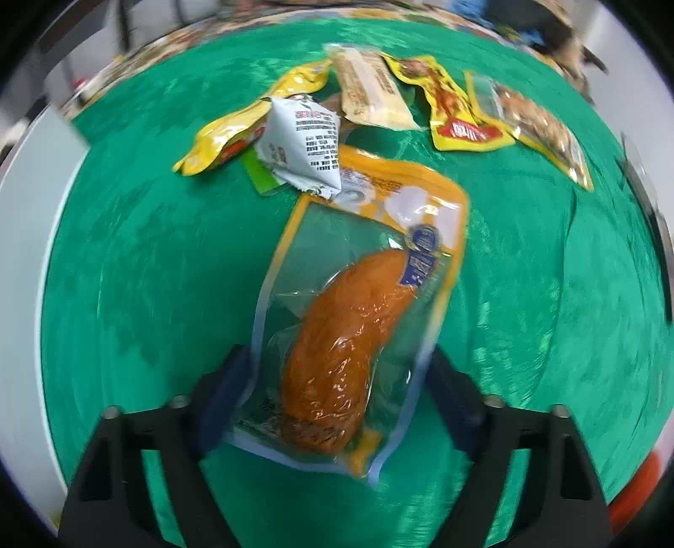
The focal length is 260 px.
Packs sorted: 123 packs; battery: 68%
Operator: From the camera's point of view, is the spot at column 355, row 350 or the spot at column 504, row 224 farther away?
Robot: the spot at column 504, row 224
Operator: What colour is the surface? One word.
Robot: Green
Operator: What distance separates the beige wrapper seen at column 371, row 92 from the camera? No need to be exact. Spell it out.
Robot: four inches
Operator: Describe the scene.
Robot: A clear vacuum-sealed pack holding a brown, glossy piece of food lies between two dark gripper fingers on a green surface. Behind it are several smaller snack packets in yellow, silver and beige. White panels or walls are visible at the sides.
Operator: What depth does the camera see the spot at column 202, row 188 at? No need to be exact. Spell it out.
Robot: six inches
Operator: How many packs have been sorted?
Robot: 123 packs have been sorted.
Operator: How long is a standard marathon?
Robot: A standard marathon is about 42.2 kilometres long.
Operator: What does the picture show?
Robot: It shows a gripper over a sealed pack of brown food, with several small snack packets behind it on a green surface.
